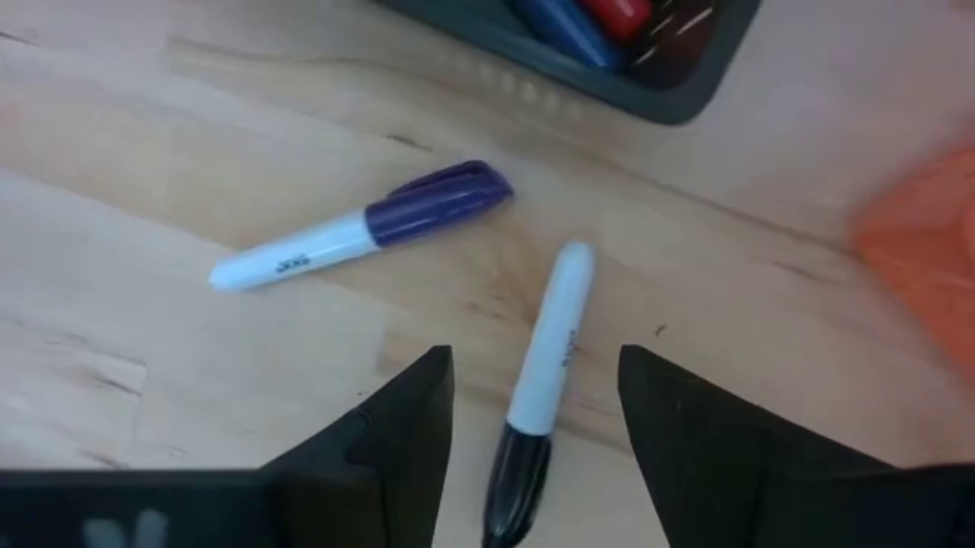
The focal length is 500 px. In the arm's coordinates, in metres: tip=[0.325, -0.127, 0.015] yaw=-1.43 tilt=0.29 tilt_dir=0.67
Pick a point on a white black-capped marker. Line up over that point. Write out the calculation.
White black-capped marker: pixel (515, 486)
Spot straight below the gripper: (541, 339)
Gap right in the image ≈ -0.006 m
Gap up in the image ≈ -0.041 m
Image right, in the arm's axes = (cos(yaw), sin(yaw)) = (cos(-1.43), sin(-1.43)) = (0.140, -0.990)
Image up, in the arm's axes = (-sin(yaw), cos(yaw)) = (0.990, 0.140)
Move = gap right · image right + gap up · image up = -0.006 · (0.140, -0.990) + (-0.041) · (0.990, 0.140) = (-0.041, 0.000) m
Goal = tip + move = (0.325, -0.127) + (-0.041, 0.000) = (0.284, -0.127) m
Length of the move = √((-0.041)² + 0.000²) = 0.041 m
Lined up before the move (within 0.02 m)? 0.041 ≥ 0.02, so no
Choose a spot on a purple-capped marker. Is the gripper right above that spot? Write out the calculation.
Purple-capped marker: pixel (459, 192)
Spot straight below the gripper: (541, 339)
Gap right in the image ≈ -0.021 m
Gap up in the image ≈ 0.037 m
Image right, in the arm's axes = (cos(yaw), sin(yaw)) = (cos(-1.43), sin(-1.43)) = (0.140, -0.990)
Image up, in the arm's axes = (-sin(yaw), cos(yaw)) = (0.990, 0.140)
Move = gap right · image right + gap up · image up = -0.021 · (0.140, -0.990) + 0.037 · (0.990, 0.140) = (0.034, 0.026) m
Goal = tip + move = (0.325, -0.127) + (0.034, 0.026) = (0.359, -0.101) m
Length of the move = √(0.034² + 0.026²) = 0.043 m
Lined up (within 0.02 m)? 0.043 ≥ 0.02, so no
